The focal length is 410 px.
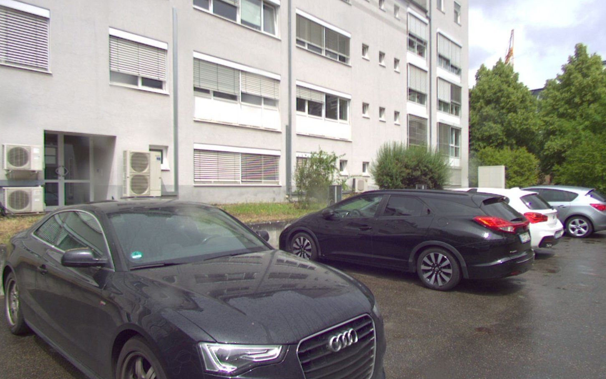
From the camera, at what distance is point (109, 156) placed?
12365mm

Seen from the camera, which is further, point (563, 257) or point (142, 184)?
point (142, 184)

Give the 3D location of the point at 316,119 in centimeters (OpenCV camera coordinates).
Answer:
(61, -317, 1929)

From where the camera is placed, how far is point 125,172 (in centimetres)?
1182

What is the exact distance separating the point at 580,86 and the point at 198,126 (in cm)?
3693

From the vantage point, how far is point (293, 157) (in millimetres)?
17818

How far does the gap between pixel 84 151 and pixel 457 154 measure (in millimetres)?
26768

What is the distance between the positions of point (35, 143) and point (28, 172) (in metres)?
0.91

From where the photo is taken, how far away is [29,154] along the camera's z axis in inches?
393

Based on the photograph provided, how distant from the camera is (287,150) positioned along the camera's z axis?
17525 millimetres

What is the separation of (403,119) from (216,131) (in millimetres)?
14106

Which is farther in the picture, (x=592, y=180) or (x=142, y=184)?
(x=592, y=180)

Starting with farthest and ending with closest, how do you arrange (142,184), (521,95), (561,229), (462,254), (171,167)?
(521,95) > (171,167) > (142,184) > (561,229) > (462,254)

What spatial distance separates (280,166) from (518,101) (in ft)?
102

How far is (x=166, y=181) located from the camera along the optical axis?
43.5ft

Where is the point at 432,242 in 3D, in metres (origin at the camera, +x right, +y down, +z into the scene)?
(1.89, 0.75, 6.11)

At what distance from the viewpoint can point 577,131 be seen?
24757 millimetres

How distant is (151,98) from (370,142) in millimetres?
12673

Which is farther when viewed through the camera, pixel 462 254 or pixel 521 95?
pixel 521 95

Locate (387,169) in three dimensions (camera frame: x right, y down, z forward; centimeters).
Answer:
(338, -79, 1683)

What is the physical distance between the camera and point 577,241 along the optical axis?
12004 mm

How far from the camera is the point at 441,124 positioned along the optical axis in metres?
29.4

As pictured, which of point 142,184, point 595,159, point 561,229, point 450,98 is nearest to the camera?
point 561,229
